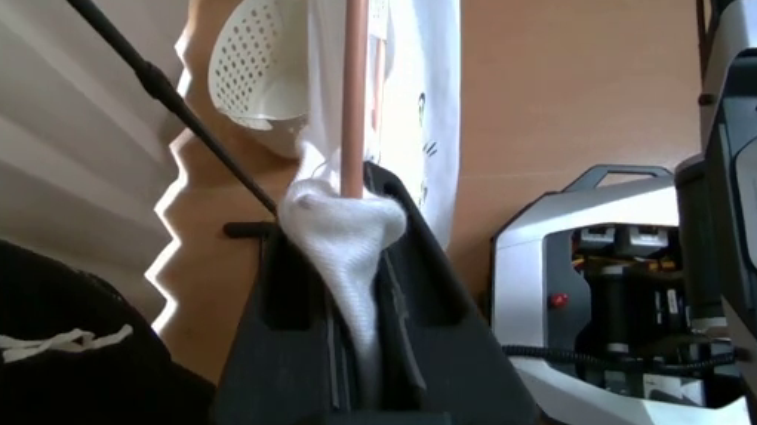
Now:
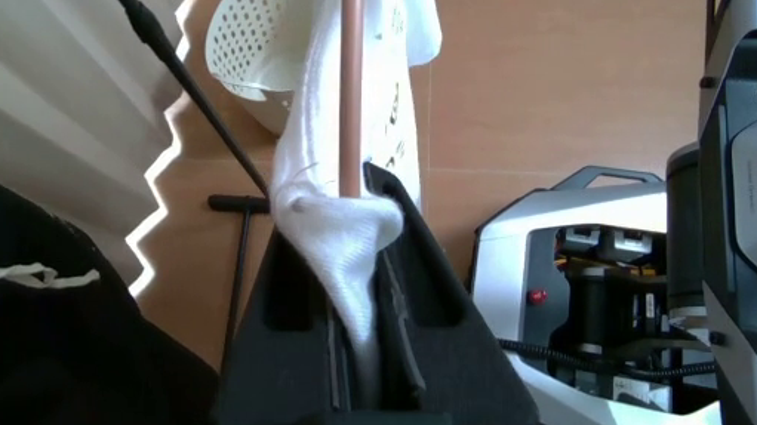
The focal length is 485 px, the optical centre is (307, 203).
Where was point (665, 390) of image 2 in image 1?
[697, 383]
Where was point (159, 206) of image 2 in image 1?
[172, 238]
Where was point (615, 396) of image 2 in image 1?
[647, 394]
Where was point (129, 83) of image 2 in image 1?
[137, 123]
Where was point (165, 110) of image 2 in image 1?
[170, 143]
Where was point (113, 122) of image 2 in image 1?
[125, 162]
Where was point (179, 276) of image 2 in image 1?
[201, 304]
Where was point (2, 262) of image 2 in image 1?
[45, 335]
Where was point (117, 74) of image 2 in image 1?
[125, 116]
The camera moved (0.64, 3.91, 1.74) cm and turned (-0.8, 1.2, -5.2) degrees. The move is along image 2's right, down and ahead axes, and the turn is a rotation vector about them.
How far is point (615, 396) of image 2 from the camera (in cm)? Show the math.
Same point in image 1: (647, 394)
Lens distortion: small
Corrected for the turn = (647, 394) rotated by (0.8, -1.2, 5.2) degrees = (612, 413)
Disparity in y = 413 - 396 = 17 px
Pixels from centre = 413 - 203 = 210 px
Depth = (focal length × move down - pixels from centre × move ahead) / disparity = (485 × 3.91 - 210 × 1.74) / 17 = (1896.35 - 365.4) / 17 = 1530.95 / 17 = 90.1 cm
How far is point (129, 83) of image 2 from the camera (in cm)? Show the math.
Same point in image 1: (137, 123)
Lens distortion: small
Corrected for the turn = (137, 123) rotated by (0.8, -1.2, 5.2) degrees = (133, 100)
Disparity in y = 100 - 83 = 17 px
Pixels from centre = 100 - 203 = -103 px
Depth = (focal length × move down - pixels from centre × move ahead) / disparity = (485 × 3.91 - (-103) × 1.74) / 17 = (1896.35 - (-179.22)) / 17 = 2075.57 / 17 = 122.1 cm
